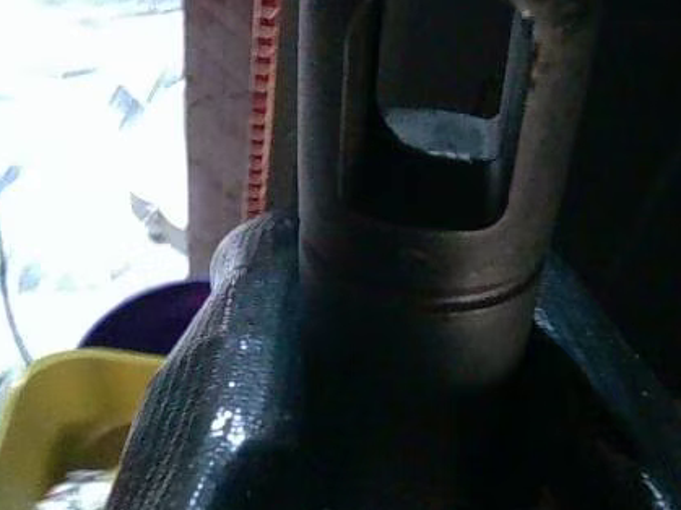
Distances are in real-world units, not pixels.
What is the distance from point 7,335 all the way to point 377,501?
3.351ft

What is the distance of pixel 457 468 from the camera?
71 mm

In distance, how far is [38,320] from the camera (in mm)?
992

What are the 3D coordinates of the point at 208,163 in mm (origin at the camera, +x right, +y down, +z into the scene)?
(-172, -120, 856)

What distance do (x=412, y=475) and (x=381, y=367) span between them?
0.049ft

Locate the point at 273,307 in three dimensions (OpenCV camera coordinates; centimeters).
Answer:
(-0.7, 0.5, 6.7)

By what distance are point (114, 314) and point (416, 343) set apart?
2.217 feet

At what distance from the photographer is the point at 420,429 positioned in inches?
2.62

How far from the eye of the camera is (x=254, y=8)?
606 mm

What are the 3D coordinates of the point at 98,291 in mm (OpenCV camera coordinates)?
(-386, 58, 1051)

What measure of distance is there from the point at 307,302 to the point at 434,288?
1.3cm

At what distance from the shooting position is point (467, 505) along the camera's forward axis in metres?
0.076

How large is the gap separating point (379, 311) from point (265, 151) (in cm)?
68.0

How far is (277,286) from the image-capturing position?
0.069m

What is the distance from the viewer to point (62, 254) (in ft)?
3.604

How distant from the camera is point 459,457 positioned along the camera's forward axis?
0.070 metres

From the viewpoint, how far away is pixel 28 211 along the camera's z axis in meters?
1.158
